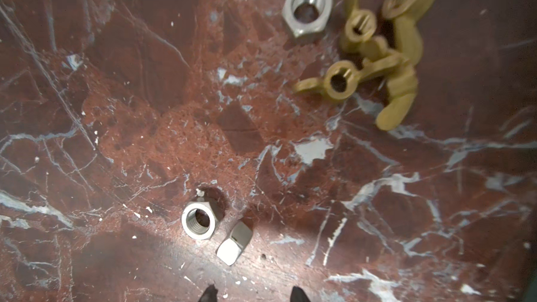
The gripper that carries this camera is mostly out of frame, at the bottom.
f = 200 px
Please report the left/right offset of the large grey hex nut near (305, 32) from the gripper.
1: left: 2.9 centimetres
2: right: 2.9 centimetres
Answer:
2
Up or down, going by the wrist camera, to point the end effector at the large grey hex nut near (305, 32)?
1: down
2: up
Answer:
2
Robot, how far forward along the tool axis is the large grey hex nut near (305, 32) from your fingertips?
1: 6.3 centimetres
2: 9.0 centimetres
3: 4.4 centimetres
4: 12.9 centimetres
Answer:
1
